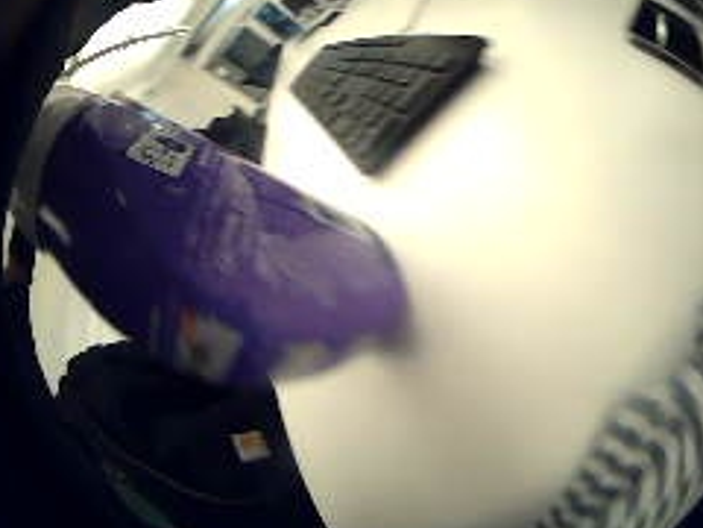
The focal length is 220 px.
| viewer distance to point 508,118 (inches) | 3.5 |
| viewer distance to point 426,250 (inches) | 4.3 |
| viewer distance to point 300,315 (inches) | 2.6 |
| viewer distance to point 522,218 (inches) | 3.1 |
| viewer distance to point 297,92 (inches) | 12.2 |
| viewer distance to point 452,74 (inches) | 4.1 |
